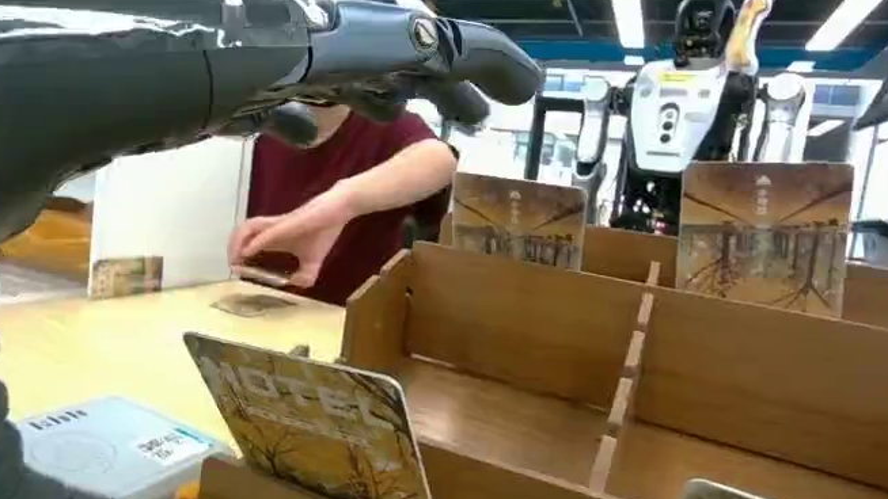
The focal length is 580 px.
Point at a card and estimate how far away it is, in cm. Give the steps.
Location: (520, 217)
Edges: (453, 212), (584, 230)
Size in the image = sqrt((584 - 453)^2 + (230 - 212)^2) = 132 px
Physical size: about 5.1 cm
Distance from the camera = focal length * physical size / size in the image = 580 * 5.1 / 132 = 22.4 cm
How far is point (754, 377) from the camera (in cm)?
19.0
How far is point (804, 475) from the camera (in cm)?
18.2
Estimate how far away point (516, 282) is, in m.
0.23
